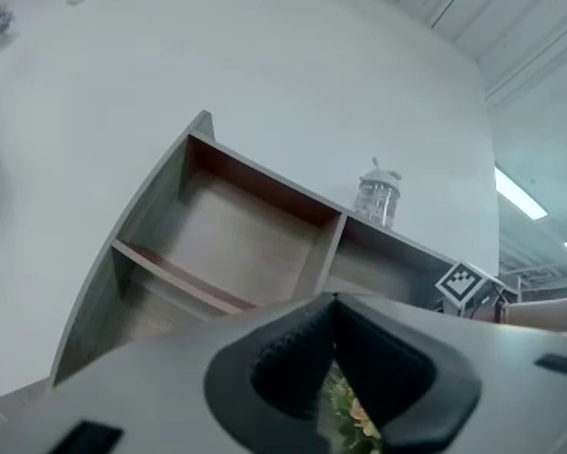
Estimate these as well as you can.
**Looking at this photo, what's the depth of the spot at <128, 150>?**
roughly 46.9 centimeters

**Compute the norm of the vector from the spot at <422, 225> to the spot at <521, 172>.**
roughly 234.7 centimeters

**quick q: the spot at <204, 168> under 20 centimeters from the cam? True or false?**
false

